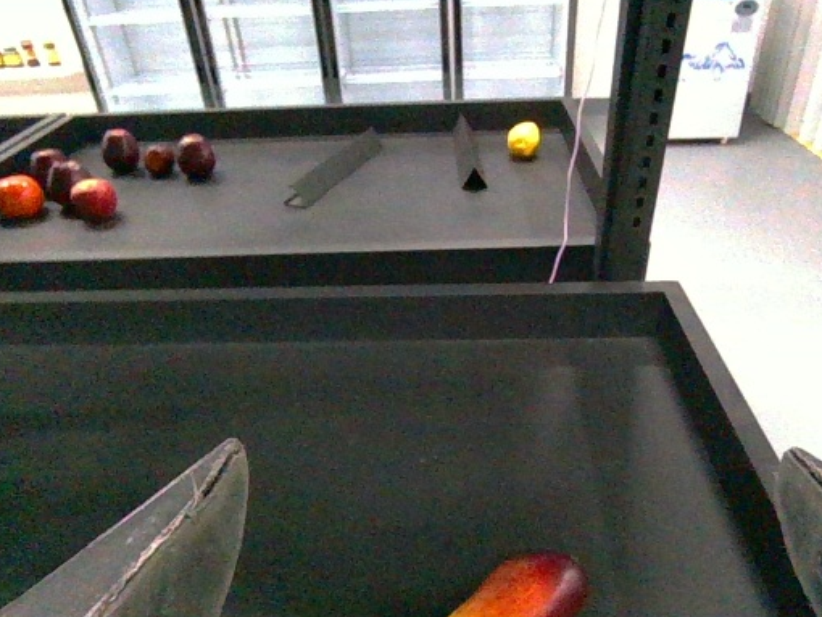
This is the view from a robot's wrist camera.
Based on the hand-eye camera, up or down to aim at the red-orange mango at (514, 614)? Answer: down
Estimate how far the red-orange mango at (514, 614) sits to the left or right of the gripper tips. Answer: right: 3.2 cm
how far ahead along the gripper direction is the red-orange mango at (514, 614) Answer: 22.1 cm
